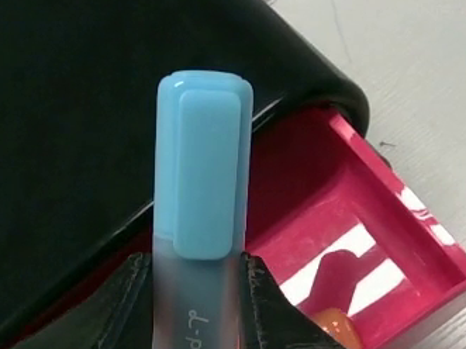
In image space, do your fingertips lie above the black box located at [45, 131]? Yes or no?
No
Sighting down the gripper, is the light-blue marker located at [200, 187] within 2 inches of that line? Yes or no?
Yes
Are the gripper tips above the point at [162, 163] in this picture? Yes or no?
No
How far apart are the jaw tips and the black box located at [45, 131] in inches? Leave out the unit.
4.5
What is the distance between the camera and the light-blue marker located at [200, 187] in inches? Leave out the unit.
5.0
